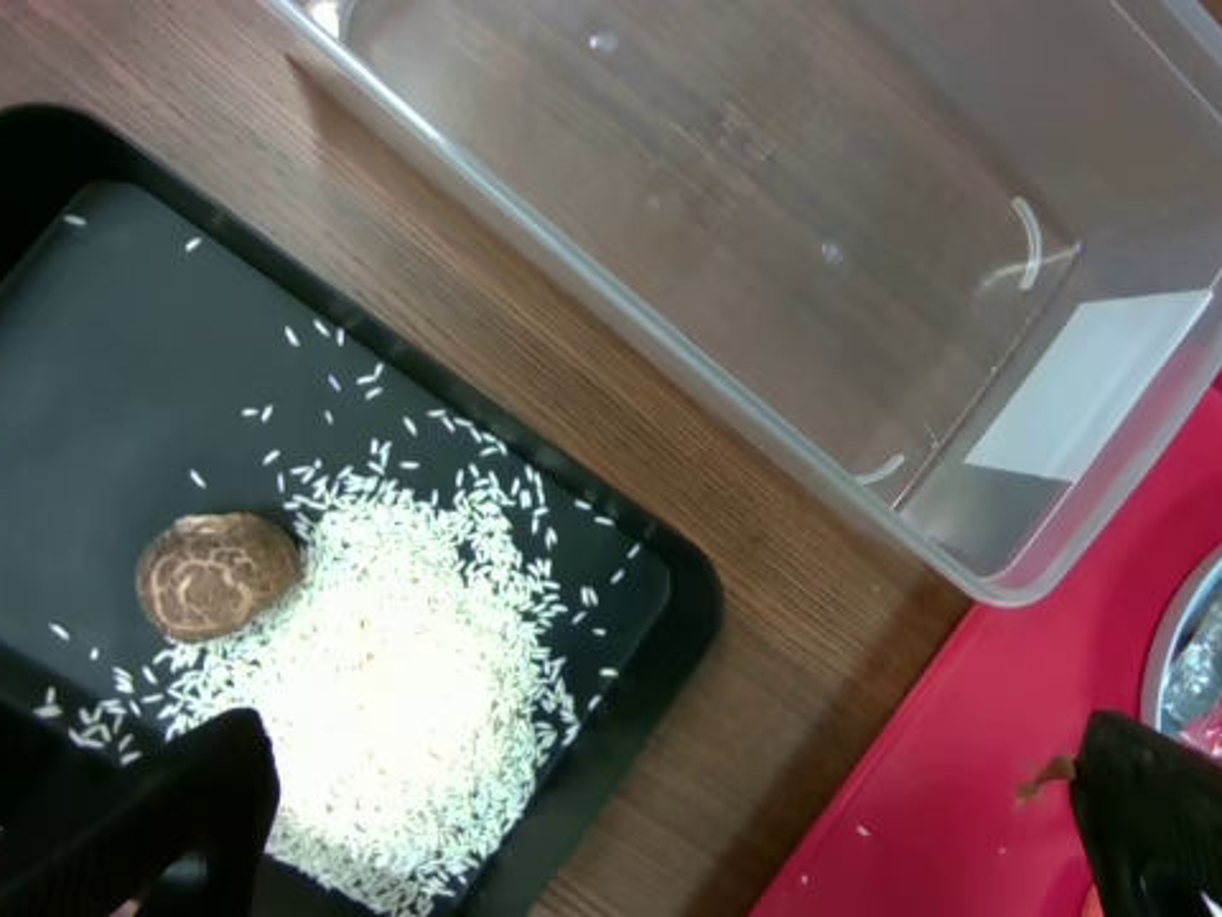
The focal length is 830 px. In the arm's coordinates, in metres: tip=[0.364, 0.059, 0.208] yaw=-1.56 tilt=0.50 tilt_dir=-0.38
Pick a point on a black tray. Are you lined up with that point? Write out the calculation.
Black tray: pixel (77, 345)
Going straight down, the gripper lands at: (559, 552)
Gap right in the image: about -0.162 m
Gap up in the image: about 0.073 m
Image right, in the arm's axes = (cos(yaw), sin(yaw)) = (cos(-1.56), sin(-1.56)) = (0.011, -1.000)
Image up, in the arm's axes = (-sin(yaw), cos(yaw)) = (1.000, 0.011)
Move = gap right * image right + gap up * image up = -0.162 * (0.011, -1.000) + 0.073 * (1.000, 0.011) = (0.071, 0.163) m
New position = tip + move = (0.364, 0.059) + (0.071, 0.163) = (0.435, 0.222) m
Distance to move = sqrt(0.071^2 + 0.163^2) = 0.178 m
Lined up (within 0.02 m)? 0.178 >= 0.02, so no
